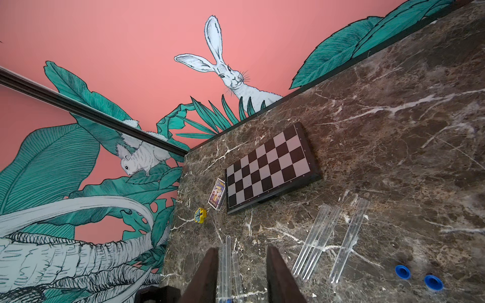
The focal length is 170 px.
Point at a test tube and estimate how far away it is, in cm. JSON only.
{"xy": [362, 203], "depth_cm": 30.0}
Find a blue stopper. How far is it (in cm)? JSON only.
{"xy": [403, 273], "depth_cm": 24.0}
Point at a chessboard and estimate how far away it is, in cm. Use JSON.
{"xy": [278, 167], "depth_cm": 42.5}
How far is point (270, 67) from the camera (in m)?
0.479
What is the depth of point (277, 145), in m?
0.451
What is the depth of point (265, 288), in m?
0.380
